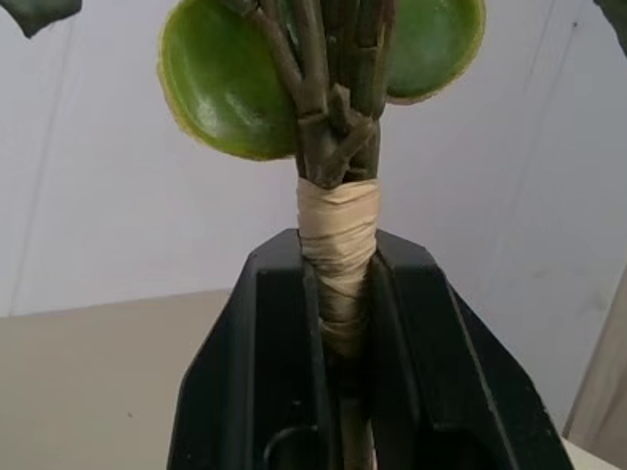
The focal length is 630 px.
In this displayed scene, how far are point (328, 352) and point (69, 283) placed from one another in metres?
0.58

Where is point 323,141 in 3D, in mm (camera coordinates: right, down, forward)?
(1, -12, 78)

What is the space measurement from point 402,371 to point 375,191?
0.03 m

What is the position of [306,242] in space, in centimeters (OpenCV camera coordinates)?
(-0.1, 0.1, 8.4)

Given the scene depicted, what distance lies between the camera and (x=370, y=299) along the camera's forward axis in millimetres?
84

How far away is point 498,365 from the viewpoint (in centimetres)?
6.9

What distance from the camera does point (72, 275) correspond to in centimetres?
61.0

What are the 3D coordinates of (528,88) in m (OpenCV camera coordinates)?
(0.341, -0.234, 1.020)

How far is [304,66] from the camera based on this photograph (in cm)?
7.8

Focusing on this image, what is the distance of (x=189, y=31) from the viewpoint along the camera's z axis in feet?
0.26

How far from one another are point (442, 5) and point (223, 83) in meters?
0.03

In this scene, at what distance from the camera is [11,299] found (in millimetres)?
564

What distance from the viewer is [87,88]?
0.55 m

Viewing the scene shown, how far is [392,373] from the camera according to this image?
0.07 m

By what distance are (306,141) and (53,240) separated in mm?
555

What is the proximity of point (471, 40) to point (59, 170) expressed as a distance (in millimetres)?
535

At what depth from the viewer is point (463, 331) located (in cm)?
7.2

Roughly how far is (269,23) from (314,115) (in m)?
0.01
